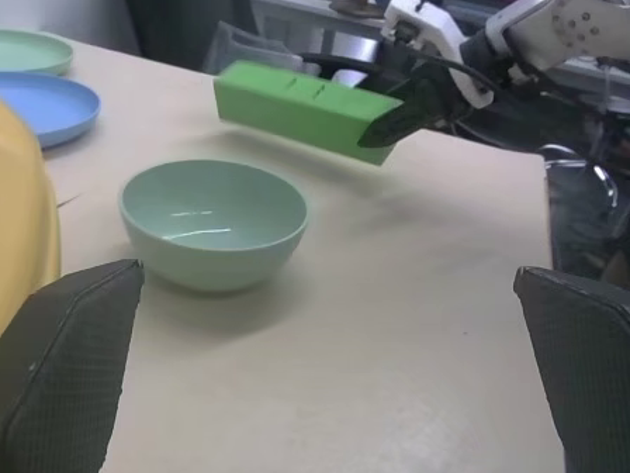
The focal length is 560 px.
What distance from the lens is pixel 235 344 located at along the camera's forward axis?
0.35 meters

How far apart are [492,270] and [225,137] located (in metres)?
0.33

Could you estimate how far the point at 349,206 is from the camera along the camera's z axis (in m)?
0.52

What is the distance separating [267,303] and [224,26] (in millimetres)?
775

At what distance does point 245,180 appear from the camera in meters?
0.44

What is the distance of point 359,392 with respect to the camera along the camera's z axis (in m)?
0.34

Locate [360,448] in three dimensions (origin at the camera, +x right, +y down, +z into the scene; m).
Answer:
(0.025, 0.117, 0.303)

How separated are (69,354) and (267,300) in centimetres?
32.7

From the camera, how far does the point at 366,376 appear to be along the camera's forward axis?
35.0 cm

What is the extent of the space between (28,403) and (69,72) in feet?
2.67

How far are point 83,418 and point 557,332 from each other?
0.07 m

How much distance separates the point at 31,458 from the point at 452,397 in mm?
319

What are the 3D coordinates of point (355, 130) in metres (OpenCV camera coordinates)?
(0.039, -0.105, 0.554)

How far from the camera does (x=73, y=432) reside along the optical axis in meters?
0.07

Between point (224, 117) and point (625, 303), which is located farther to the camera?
point (224, 117)

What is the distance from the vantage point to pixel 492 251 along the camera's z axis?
495 millimetres

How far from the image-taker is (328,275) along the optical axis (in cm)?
43.0

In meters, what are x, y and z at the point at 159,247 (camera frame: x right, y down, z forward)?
(-0.098, 0.007, 0.349)

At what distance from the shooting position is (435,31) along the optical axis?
1.627ft

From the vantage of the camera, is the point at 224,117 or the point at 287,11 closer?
the point at 224,117

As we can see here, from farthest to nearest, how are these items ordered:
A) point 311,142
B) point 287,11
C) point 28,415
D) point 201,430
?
point 287,11 → point 311,142 → point 201,430 → point 28,415

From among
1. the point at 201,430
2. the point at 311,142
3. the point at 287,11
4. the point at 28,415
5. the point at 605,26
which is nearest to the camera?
the point at 28,415

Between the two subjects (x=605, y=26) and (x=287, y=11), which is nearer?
(x=605, y=26)
